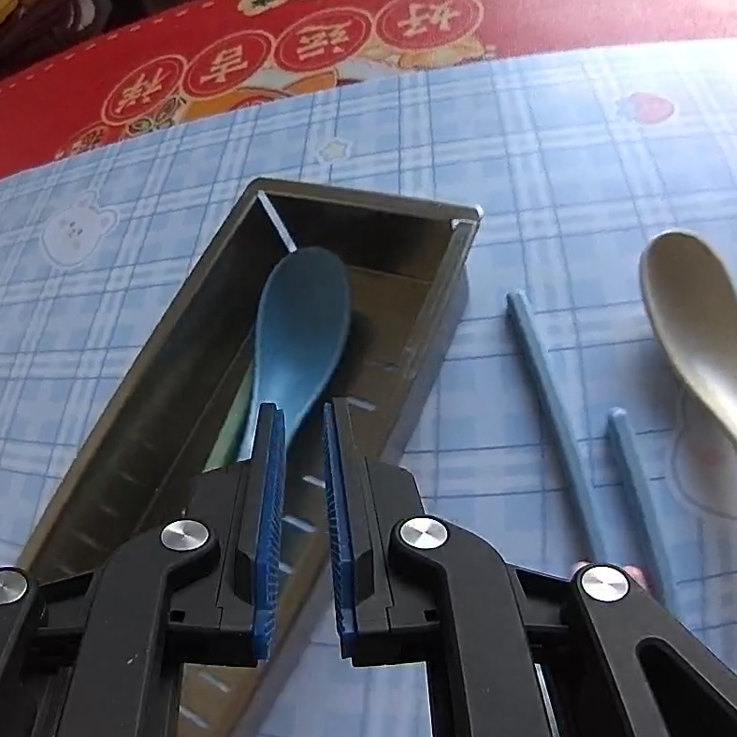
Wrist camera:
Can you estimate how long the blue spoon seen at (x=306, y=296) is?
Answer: 74 millimetres
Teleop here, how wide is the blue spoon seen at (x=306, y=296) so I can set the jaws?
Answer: 34 millimetres
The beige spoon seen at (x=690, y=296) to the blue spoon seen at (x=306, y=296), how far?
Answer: 140 millimetres
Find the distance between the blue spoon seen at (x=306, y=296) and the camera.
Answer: 218 millimetres
